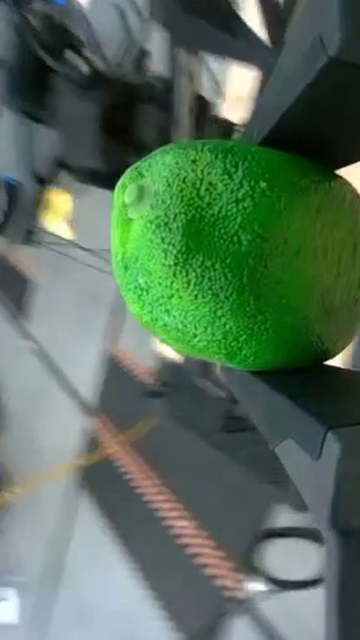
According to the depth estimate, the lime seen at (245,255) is 0.08m from the camera.
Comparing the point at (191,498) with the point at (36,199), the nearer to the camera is the point at (36,199).
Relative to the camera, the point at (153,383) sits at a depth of 1.34m.
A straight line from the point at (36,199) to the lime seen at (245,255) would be 1.26m long.
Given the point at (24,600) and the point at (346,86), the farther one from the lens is the point at (24,600).
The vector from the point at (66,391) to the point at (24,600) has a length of 1.91m.
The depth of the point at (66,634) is 2.95m.
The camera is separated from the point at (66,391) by 3.18m.
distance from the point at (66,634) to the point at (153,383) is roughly 2.65m
